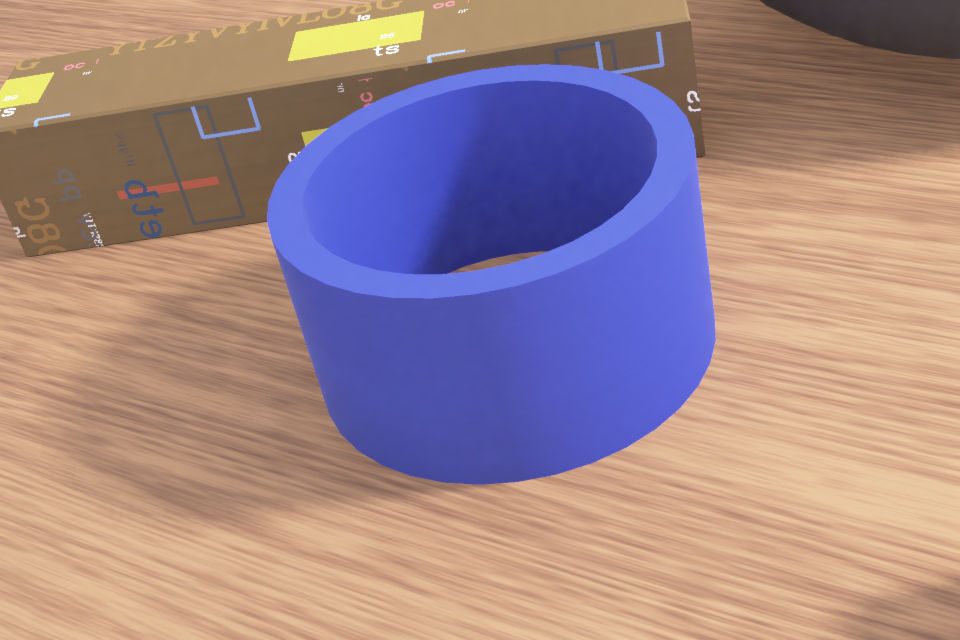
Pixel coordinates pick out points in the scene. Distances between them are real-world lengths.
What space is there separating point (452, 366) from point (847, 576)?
0.08 m

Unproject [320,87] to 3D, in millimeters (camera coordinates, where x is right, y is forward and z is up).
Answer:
(-41, 373, 60)

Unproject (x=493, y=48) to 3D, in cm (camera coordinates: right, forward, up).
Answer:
(0.3, 36.6, 6.9)

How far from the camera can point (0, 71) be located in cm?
52.0

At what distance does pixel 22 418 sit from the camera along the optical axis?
1.137 ft

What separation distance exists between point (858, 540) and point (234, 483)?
13.1 centimetres

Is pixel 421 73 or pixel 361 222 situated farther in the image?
pixel 421 73

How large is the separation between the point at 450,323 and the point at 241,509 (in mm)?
68

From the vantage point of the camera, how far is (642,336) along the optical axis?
0.29 metres

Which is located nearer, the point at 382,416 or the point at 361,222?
the point at 382,416

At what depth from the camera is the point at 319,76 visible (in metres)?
0.37

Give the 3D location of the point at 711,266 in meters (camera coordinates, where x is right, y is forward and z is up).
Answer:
(0.055, 0.343, 0.013)

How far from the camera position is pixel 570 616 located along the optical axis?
265 millimetres

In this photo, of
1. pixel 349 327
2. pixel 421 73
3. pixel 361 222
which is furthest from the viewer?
pixel 421 73

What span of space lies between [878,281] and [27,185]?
225 mm

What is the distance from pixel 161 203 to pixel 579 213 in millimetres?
120

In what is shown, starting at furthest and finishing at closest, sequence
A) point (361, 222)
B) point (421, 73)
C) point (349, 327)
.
point (421, 73)
point (361, 222)
point (349, 327)

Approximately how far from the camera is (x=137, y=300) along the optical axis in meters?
0.38

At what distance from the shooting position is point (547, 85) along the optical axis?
0.33 m

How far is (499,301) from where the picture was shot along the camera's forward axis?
269mm

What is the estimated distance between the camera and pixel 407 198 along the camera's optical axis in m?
0.35

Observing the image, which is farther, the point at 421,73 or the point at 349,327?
the point at 421,73

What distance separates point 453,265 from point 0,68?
24.4 centimetres
